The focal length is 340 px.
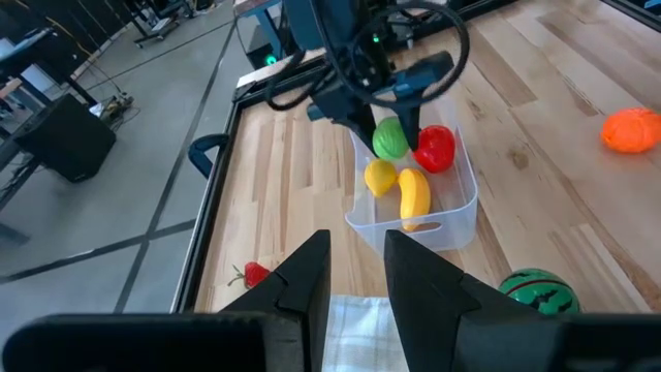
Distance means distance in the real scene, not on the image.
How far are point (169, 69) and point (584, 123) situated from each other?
17.348 ft

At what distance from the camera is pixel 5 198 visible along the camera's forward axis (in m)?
3.339

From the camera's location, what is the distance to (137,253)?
2209 millimetres

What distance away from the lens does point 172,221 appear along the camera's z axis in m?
2.290

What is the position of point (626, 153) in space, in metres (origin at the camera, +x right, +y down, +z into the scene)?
(0.336, -0.041, 0.378)

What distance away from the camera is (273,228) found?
52.8 cm

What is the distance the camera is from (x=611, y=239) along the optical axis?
12.92 inches

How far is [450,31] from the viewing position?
27.58 inches

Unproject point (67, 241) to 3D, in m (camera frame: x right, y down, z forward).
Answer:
(-2.174, 0.426, 2.708)

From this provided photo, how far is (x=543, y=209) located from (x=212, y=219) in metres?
0.506

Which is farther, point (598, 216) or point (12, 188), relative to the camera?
point (12, 188)

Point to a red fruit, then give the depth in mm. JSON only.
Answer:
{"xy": [436, 147], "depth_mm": 425}

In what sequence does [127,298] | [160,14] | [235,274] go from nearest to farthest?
1. [235,274]
2. [127,298]
3. [160,14]

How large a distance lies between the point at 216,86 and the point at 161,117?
701 millimetres

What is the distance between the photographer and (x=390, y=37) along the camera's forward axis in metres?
0.719

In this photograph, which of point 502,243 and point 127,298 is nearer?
point 502,243

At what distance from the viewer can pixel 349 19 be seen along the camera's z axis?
0.313 meters

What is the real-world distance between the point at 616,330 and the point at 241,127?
802mm
